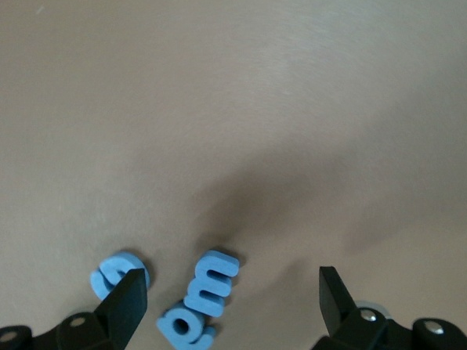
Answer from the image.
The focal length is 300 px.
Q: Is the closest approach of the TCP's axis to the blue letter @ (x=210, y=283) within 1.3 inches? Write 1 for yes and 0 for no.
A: 1
